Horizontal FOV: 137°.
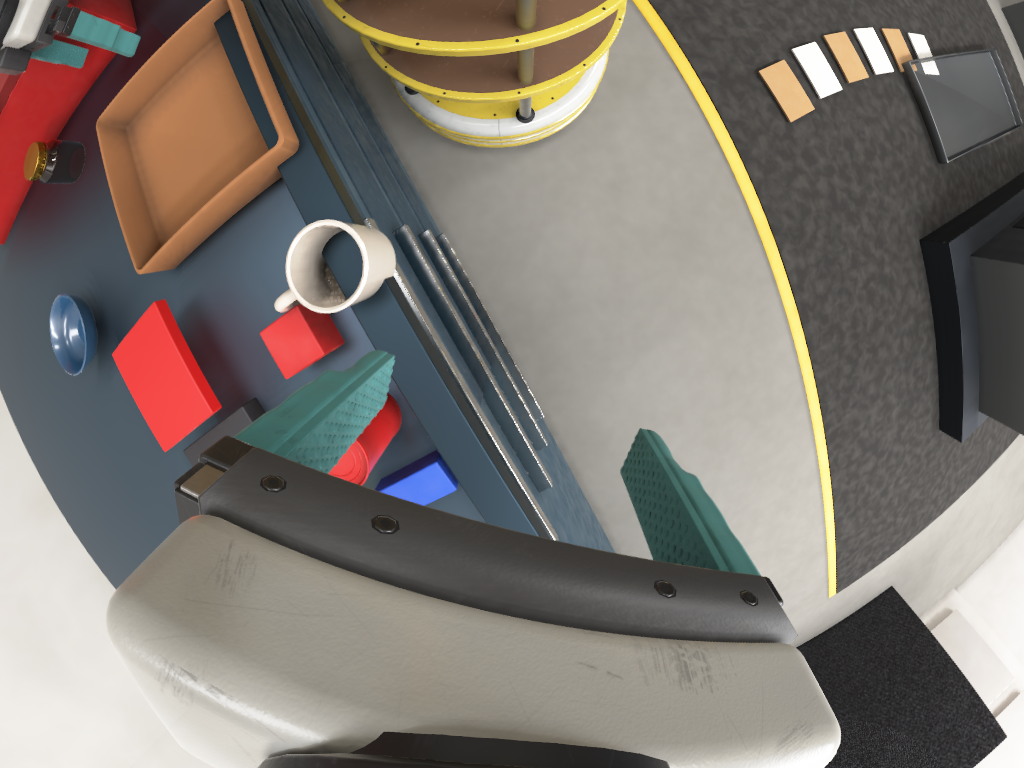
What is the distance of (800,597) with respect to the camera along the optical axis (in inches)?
64.73

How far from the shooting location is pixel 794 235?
3.761 ft

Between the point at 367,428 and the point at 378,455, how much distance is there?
0.027 meters

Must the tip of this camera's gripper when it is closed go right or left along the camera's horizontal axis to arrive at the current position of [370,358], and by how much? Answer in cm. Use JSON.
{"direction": "left", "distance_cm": 5.6}

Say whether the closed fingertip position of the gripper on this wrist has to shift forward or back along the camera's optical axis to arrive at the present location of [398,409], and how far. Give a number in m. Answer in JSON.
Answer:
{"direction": "forward", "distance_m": 0.216}

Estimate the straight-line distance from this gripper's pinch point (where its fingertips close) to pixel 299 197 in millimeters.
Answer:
287

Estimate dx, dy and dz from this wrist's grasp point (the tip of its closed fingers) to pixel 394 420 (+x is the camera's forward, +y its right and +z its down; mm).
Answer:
(201, -109, 20)

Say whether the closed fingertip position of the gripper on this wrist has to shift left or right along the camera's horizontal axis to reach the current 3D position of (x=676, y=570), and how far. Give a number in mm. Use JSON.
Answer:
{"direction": "right", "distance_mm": 32}

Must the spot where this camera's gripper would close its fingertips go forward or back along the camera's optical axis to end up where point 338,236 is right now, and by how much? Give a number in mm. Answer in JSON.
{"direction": "forward", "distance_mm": 142}

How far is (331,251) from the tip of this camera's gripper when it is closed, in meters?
0.248

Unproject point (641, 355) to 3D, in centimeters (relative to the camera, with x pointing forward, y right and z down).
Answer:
(130.0, 40.5, -8.9)

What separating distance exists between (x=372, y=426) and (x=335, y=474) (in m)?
0.050

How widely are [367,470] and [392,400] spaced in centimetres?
9.8

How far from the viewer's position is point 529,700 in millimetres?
41

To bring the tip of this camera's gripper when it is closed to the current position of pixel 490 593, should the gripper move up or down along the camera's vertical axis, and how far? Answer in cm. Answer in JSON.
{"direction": "down", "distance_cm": 1.7}

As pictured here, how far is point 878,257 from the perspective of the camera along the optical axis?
1140mm

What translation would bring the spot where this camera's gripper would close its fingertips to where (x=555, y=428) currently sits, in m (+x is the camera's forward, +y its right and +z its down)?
(1.196, 0.141, 0.130)

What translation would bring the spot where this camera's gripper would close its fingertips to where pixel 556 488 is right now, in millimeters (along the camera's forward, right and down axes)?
(815, 106, 235)

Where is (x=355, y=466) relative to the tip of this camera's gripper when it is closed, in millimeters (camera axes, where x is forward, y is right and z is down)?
(133, -123, 51)

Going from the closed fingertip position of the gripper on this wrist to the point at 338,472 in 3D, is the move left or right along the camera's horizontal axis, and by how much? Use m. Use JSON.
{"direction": "left", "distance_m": 0.139}
